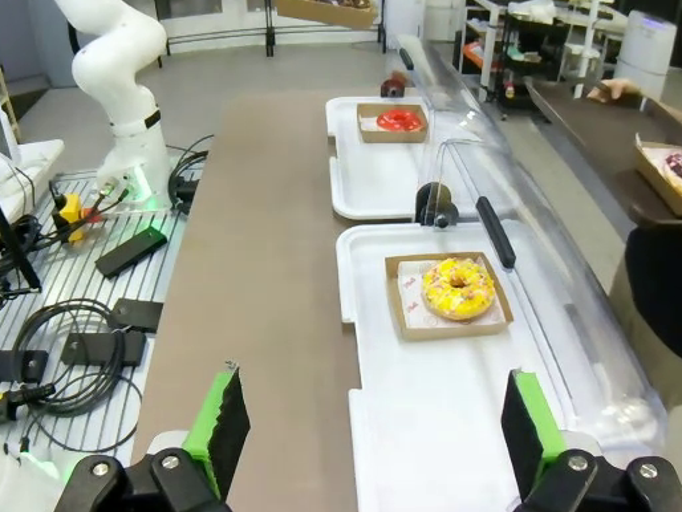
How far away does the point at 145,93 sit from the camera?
3.050 feet

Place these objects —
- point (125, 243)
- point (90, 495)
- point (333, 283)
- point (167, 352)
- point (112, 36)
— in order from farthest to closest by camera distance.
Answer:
point (125, 243) → point (112, 36) → point (333, 283) → point (167, 352) → point (90, 495)

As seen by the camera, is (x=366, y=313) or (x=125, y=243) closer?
(x=366, y=313)

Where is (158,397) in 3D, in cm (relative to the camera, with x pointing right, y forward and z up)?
(-21.3, 51.7, -16.4)

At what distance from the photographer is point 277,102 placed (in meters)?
1.106

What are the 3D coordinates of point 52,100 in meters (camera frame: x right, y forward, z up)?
(-2.525, 3.515, 1.350)

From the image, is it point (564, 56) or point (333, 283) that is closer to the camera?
point (333, 283)

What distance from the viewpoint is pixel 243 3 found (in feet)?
11.645

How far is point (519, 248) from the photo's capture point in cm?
41.6

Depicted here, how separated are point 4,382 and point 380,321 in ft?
2.119

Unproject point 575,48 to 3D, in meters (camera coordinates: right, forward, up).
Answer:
(1.584, 2.784, 1.412)

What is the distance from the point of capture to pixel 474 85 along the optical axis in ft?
11.050

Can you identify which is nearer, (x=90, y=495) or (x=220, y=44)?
(x=90, y=495)

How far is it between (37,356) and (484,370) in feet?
2.352

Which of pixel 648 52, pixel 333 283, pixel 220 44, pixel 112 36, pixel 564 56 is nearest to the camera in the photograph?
pixel 333 283

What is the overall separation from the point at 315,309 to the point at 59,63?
13.918ft

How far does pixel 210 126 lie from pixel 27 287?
6.970ft

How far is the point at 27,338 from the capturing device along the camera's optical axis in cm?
72.5

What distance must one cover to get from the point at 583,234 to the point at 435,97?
68.70 inches

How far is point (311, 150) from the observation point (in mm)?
924

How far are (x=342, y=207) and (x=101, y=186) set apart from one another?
1.984ft

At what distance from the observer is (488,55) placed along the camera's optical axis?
303.4cm

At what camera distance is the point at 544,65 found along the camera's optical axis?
9.887 ft
